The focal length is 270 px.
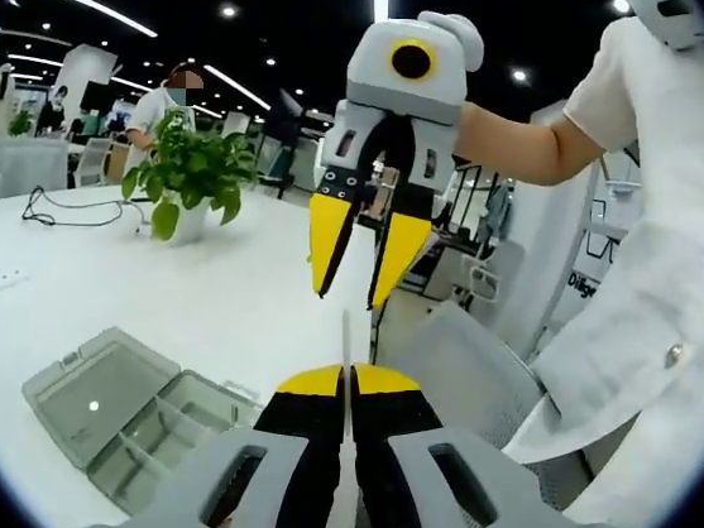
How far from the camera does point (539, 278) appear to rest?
1.695 metres

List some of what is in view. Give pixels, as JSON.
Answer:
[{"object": "divider", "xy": [344, 348]}]

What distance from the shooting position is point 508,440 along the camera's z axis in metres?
0.154

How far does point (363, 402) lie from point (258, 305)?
0.416 m

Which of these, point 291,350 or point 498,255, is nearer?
point 291,350

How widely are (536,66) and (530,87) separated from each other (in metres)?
0.421

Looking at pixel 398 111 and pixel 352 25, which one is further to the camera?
pixel 352 25

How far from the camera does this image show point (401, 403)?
0.077 metres

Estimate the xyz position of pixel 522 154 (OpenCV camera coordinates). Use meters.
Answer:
(0.213, -0.131, 0.259)

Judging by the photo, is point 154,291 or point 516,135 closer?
point 516,135

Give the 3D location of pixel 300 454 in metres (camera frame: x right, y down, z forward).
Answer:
(-0.012, 0.047, 0.052)

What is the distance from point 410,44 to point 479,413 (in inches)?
11.47

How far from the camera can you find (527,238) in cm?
201.8

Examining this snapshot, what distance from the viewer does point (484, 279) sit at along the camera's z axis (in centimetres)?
236.9

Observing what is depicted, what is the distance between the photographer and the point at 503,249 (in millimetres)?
2404

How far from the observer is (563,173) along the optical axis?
279mm

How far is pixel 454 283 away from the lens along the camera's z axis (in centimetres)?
288.0

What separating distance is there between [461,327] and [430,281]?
2.891 meters
